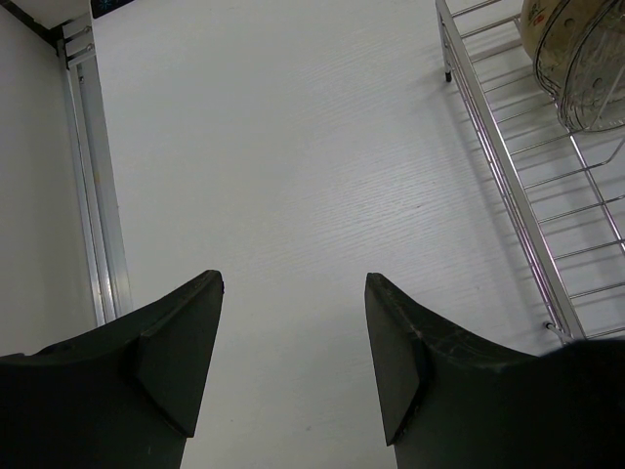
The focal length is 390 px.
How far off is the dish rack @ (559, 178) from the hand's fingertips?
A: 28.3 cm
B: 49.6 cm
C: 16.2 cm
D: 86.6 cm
A
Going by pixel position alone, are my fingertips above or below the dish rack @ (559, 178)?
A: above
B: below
B
